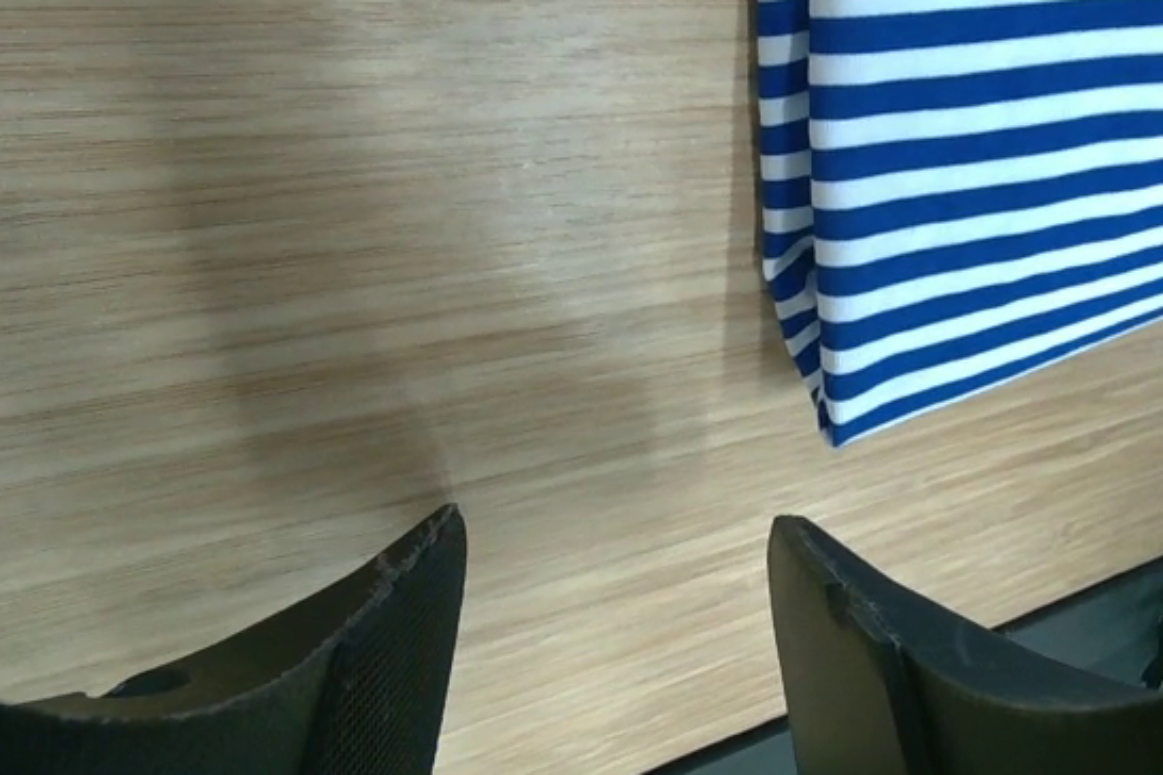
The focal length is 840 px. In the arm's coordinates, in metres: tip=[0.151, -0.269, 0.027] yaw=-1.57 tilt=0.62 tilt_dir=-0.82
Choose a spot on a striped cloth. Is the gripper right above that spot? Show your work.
Striped cloth: pixel (1044, 128)
Spot straight below the gripper: (579, 488)
Error right in the picture ≈ 0.086 m
Error up in the picture ≈ 0.065 m
Picture right, in the arm's axes = (cos(yaw), sin(yaw)) = (cos(-1.57), sin(-1.57)) = (0.001, -1.000)
Picture up, in the arm's axes = (-sin(yaw), cos(yaw)) = (1.000, 0.001)
Move = error right · picture right + error up · picture up = 0.086 · (0.001, -1.000) + 0.065 · (1.000, 0.001) = (0.065, -0.086) m
Target = tip + move = (0.151, -0.269) + (0.065, -0.086) = (0.216, -0.355) m
Distance to move = √(0.065² + (-0.086)²) = 0.108 m
Lined up (within 0.02 m)? 0.108 ≥ 0.02, so no
